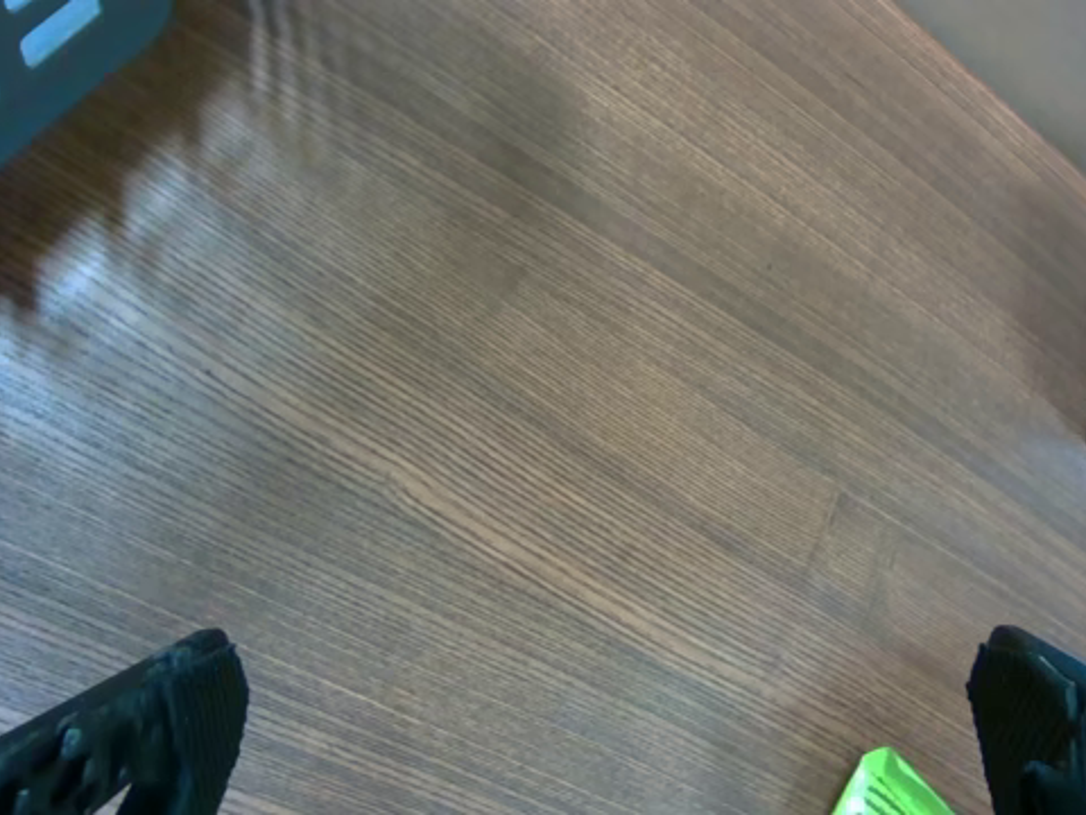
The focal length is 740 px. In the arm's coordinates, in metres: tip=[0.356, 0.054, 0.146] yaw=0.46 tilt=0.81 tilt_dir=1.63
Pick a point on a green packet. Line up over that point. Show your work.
Green packet: pixel (885, 773)
Spot straight below the gripper: (416, 635)
Gap right in the image ≈ 0.173 m
Gap up in the image ≈ -0.048 m
Image right, in the arm's axes = (cos(yaw), sin(yaw)) = (cos(0.46), sin(0.46)) = (0.896, 0.444)
Image up, in the arm's axes = (-sin(yaw), cos(yaw)) = (-0.444, 0.896)
Move = gap right * image right + gap up * image up = 0.173 * (0.896, 0.444) + (-0.048) * (-0.444, 0.896) = (0.176, 0.034) m
Goal = tip + move = (0.356, 0.054) + (0.176, 0.034) = (0.532, 0.088) m
Distance to move = sqrt(0.176^2 + 0.034^2) = 0.179 m
Lined up before moving (within 0.02 m)? 0.179 >= 0.02, so no
